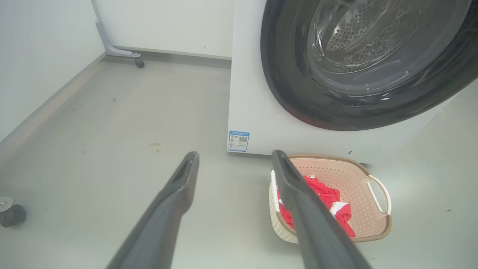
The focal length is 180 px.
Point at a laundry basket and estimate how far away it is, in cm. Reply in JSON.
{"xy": [341, 173], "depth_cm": 58.3}
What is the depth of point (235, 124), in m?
0.578
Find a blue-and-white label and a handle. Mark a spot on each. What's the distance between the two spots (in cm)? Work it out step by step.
Blue-and-white label: pixel (238, 136), depth ~ 62.0 cm
Handle: pixel (371, 176), depth ~ 51.0 cm
Difference across the image ~ 39.3 cm
Depth difference = 62.0 - 51.0 = 11.0 cm
Straight-line distance = sqrt(difference across the image**2 + depth difference**2) = sqrt(39.3**2 + 11.0**2) = 40.8 cm
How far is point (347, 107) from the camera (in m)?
0.459
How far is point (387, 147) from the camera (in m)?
0.618
